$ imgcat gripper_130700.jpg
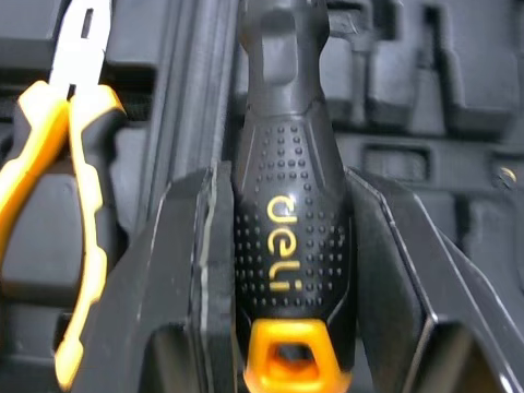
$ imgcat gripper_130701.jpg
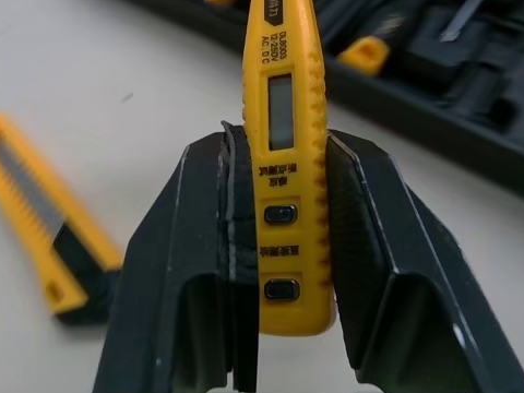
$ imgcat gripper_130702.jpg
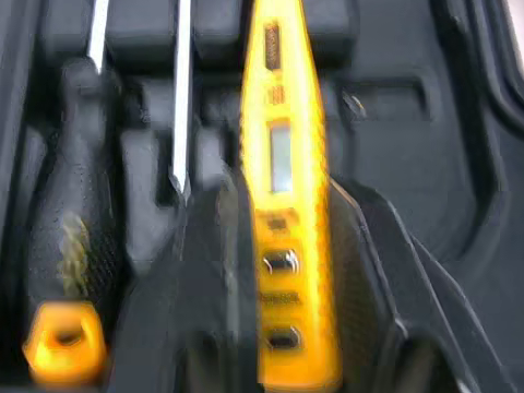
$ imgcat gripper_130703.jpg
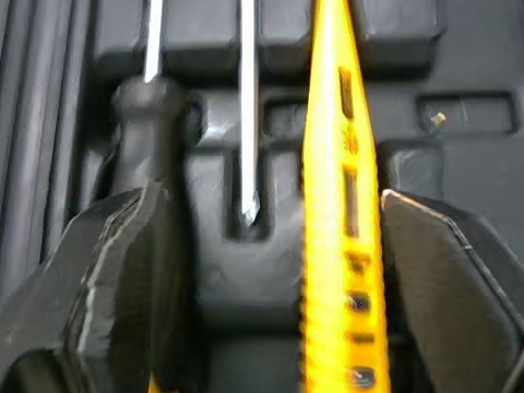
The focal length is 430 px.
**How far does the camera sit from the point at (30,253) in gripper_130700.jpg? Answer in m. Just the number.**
0.132

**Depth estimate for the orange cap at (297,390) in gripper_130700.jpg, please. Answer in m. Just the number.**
0.074

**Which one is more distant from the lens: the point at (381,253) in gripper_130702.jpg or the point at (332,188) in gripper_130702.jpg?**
point at (332,188) in gripper_130702.jpg

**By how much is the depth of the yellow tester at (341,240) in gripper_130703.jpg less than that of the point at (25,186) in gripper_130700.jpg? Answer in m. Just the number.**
0.042

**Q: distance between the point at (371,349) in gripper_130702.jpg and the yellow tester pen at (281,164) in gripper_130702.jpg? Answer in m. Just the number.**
0.042

